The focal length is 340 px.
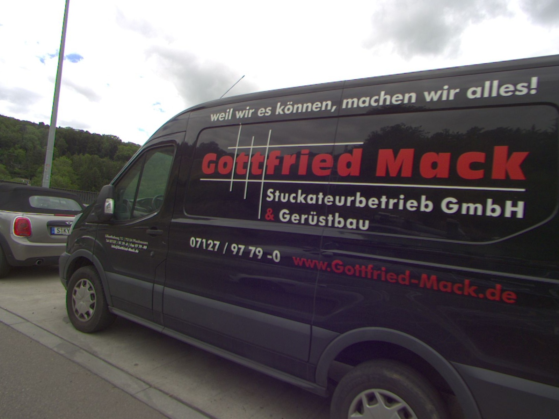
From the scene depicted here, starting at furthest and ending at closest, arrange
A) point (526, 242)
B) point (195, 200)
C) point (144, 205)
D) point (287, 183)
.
point (144, 205)
point (195, 200)
point (287, 183)
point (526, 242)

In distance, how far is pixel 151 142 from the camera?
339 cm

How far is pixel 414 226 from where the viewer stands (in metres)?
1.99

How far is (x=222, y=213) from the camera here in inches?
108

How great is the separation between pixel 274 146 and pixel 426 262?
1303 millimetres

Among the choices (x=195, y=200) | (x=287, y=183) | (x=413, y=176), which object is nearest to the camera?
(x=413, y=176)

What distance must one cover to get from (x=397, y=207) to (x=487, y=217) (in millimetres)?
463

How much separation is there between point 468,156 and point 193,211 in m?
2.06

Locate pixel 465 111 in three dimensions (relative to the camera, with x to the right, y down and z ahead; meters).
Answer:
(1.00, -0.51, 1.84)

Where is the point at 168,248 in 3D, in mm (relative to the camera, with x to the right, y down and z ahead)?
(-990, 331, 3088)

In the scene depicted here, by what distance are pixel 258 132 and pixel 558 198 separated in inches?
75.1

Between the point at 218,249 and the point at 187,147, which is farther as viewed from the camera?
the point at 187,147

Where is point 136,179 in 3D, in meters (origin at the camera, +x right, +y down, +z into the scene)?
(-1.36, -0.27, 3.33)

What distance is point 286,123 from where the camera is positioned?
8.08ft

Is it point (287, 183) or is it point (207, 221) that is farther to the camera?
point (207, 221)

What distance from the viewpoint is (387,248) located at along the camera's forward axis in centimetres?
201

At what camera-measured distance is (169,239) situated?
122 inches

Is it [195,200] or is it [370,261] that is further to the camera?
[195,200]

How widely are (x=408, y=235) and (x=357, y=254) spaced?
0.35 m

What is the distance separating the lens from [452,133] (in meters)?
1.92

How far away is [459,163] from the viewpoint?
190cm

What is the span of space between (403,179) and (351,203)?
0.34 meters

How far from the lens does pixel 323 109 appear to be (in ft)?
7.62
